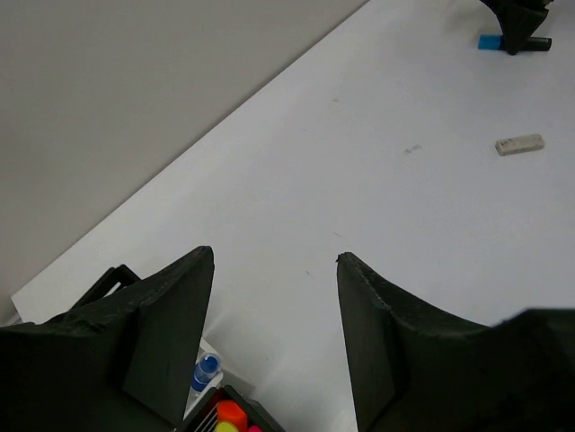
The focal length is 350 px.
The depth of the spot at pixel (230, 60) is 582 mm.
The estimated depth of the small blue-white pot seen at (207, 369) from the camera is 277 mm.
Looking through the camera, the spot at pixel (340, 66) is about 650 mm away.
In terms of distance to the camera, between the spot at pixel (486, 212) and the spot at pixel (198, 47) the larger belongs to the spot at pixel (198, 47).
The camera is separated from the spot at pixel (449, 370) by 50 mm.
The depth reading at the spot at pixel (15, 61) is 383 mm.
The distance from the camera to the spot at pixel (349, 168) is 514 mm.
